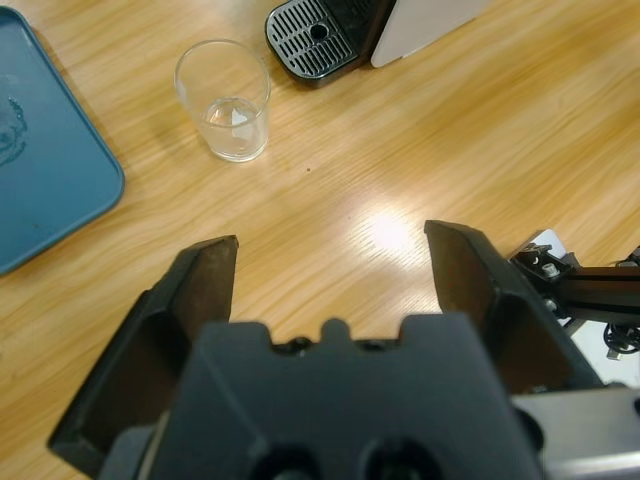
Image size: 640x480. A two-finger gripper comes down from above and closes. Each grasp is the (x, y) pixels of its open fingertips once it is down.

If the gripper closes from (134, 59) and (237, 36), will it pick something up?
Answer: No

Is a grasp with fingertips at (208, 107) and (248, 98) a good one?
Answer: No

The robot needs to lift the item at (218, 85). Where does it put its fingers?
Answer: [[173, 103], [277, 86]]

